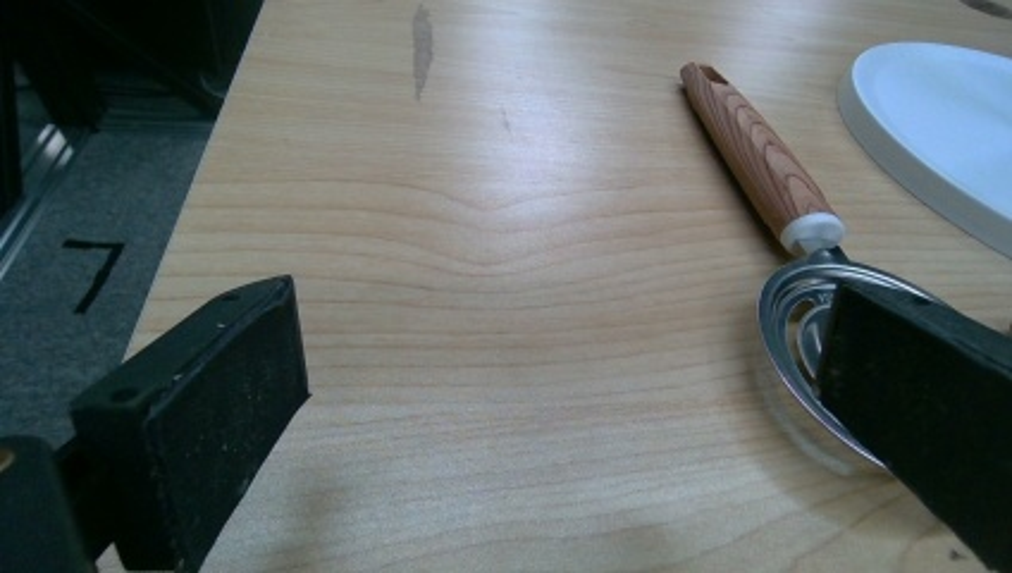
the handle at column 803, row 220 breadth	1.9 cm
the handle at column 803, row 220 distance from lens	16.6 cm
